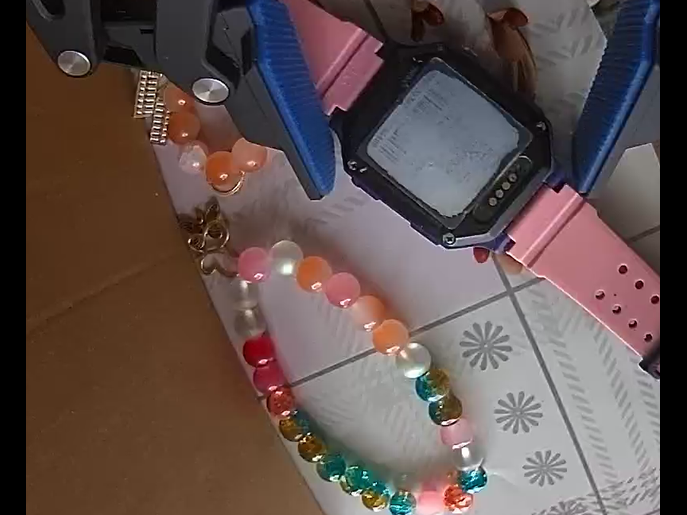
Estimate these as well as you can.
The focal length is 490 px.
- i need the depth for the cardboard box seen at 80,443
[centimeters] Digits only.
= 9.2
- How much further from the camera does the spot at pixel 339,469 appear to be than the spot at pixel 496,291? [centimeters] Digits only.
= 2.1
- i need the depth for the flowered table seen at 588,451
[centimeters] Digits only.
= 13.2
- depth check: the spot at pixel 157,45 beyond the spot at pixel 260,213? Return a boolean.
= False
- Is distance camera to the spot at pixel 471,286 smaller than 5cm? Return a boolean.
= False
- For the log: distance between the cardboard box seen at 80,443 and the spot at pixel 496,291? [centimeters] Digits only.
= 11.3
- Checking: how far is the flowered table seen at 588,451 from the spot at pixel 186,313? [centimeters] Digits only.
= 13.3
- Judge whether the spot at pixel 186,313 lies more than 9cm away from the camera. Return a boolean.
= True
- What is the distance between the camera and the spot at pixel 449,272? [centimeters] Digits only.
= 13.1
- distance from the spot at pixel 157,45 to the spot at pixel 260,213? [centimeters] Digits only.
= 7.2
